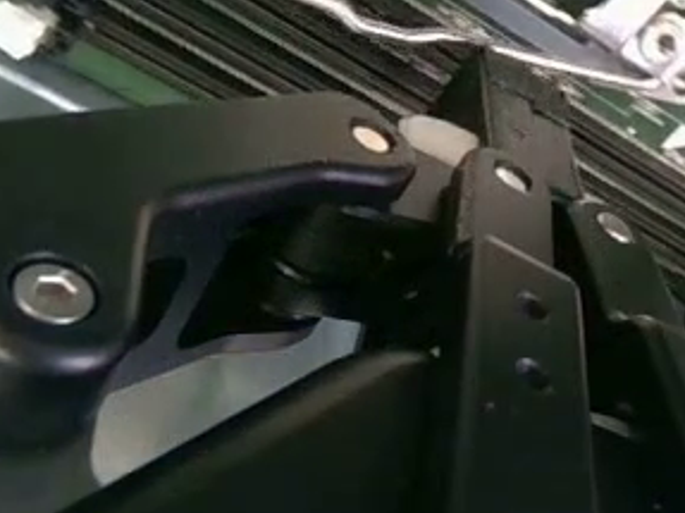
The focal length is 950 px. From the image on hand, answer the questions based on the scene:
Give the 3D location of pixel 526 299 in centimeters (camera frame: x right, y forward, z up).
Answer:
(1.9, 9.6, -0.4)

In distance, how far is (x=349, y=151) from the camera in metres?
0.112

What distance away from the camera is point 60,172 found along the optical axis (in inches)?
3.46

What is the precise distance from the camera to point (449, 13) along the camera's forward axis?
166mm

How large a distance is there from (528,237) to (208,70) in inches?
3.29

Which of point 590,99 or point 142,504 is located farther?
point 590,99

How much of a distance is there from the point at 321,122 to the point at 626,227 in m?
0.046

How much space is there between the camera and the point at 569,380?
88 mm

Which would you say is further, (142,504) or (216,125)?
(216,125)

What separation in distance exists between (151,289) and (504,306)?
3.5cm

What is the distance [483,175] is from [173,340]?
44 millimetres

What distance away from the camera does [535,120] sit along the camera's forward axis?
146mm

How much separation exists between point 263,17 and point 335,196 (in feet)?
0.227

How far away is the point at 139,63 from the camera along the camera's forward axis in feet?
0.572

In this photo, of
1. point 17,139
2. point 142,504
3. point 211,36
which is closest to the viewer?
point 142,504

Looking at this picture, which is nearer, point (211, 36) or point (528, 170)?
point (528, 170)

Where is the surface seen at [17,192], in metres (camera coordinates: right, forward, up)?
(-0.028, 0.083, 0.006)

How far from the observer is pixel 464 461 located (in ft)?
0.240

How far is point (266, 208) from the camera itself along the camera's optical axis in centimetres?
10.3

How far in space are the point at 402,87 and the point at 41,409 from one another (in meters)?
0.113

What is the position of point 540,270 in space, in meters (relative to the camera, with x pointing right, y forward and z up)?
(0.022, 0.102, -0.002)

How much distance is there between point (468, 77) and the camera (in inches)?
6.04

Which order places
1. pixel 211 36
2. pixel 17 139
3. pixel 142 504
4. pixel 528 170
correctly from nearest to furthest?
pixel 142 504 → pixel 17 139 → pixel 528 170 → pixel 211 36
